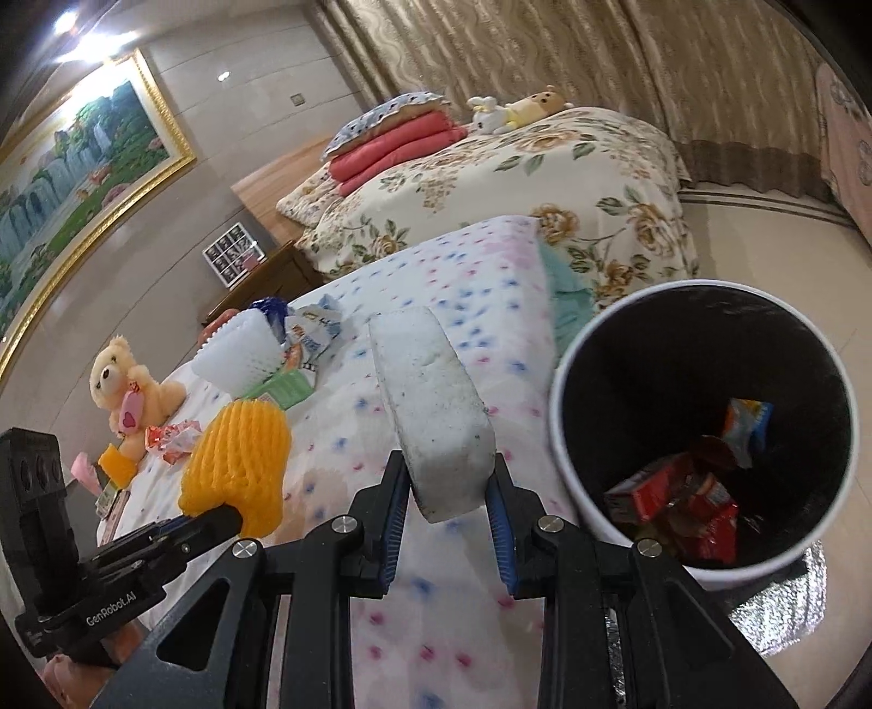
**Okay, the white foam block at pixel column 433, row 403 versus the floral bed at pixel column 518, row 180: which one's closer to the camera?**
white foam block

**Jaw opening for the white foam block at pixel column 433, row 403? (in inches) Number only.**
1.1

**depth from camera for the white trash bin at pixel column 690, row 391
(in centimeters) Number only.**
22.5

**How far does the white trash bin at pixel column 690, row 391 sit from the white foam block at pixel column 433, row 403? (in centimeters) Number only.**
24.5

